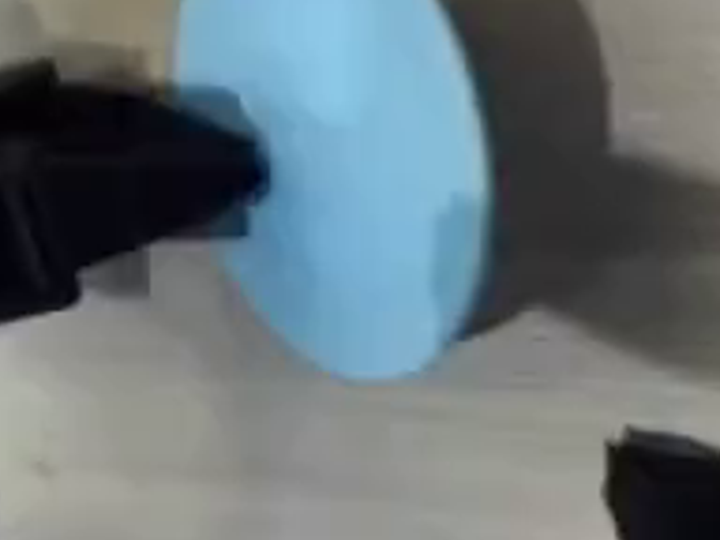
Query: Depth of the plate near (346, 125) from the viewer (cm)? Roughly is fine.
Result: 31 cm.
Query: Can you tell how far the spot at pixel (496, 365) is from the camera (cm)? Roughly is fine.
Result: 34 cm.
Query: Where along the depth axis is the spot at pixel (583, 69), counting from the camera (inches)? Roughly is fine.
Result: 12 in.
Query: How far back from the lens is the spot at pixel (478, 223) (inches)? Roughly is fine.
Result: 11 in.
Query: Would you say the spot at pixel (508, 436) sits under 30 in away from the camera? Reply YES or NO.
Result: YES.
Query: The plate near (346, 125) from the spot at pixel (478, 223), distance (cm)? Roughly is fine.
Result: 5 cm.
